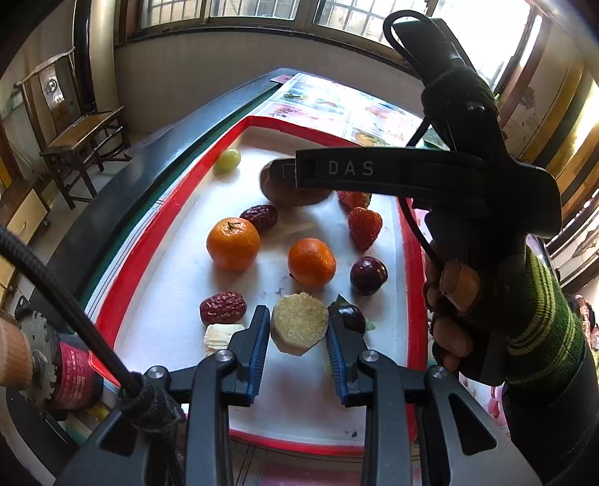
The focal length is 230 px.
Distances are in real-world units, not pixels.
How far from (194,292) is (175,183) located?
121mm

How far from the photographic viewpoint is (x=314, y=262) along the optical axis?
14.5 centimetres

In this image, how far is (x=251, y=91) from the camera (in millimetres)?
352

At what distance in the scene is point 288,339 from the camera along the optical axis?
112 millimetres

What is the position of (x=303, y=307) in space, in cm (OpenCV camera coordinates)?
(0.3, 2.9, 12.2)

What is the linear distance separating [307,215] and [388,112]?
1.333ft

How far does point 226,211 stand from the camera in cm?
18.6

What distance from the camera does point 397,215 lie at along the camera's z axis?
0.226 meters

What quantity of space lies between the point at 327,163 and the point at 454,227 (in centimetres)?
5.8

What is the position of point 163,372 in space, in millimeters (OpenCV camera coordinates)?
(-50, 44, 67)

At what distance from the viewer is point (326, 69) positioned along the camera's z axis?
0.918 m

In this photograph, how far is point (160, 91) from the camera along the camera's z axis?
1.068m

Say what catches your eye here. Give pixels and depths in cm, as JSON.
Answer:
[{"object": "green grape", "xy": [227, 160], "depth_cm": 20.4}, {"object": "pale yellow cut chunk", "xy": [300, 323], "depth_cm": 11.7}]

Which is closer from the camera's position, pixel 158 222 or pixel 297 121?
pixel 158 222

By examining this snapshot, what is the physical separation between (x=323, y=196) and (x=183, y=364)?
162 mm

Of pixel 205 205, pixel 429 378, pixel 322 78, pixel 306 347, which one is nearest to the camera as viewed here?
pixel 429 378

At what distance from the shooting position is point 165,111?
1207mm

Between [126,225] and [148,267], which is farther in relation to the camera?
[126,225]
